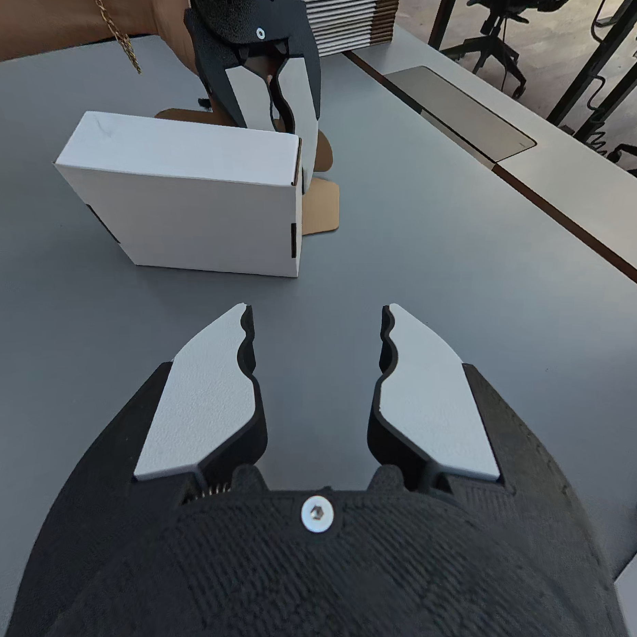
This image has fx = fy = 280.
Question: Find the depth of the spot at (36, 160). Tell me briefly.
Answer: 32.1 centimeters, roughly.

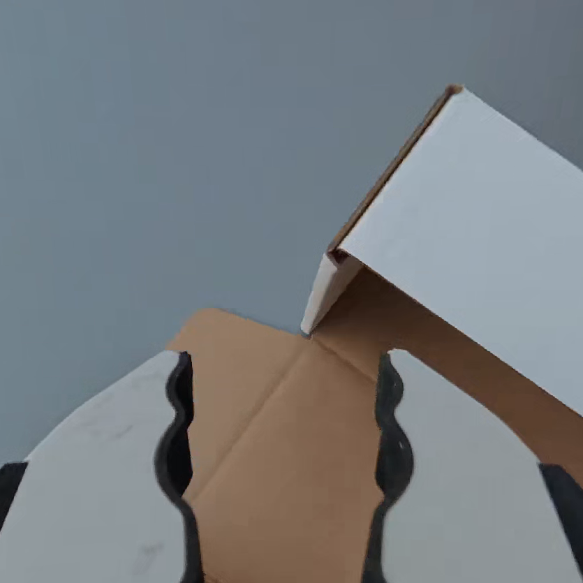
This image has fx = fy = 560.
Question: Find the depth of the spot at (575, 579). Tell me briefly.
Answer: 6.6 centimeters, roughly.

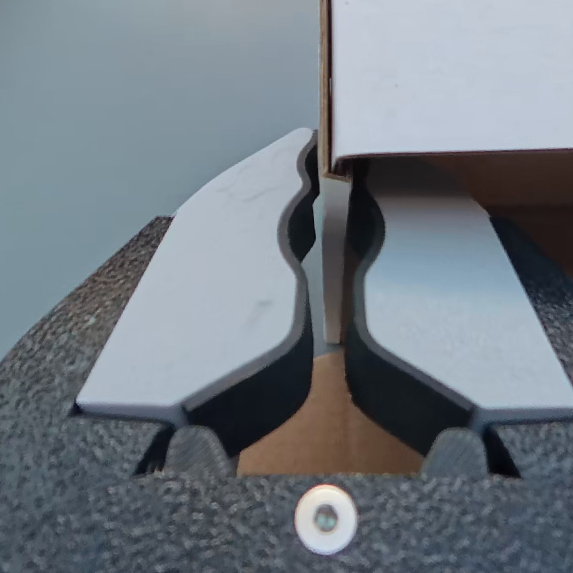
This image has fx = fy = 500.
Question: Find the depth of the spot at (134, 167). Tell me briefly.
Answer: 20.6 centimeters, roughly.

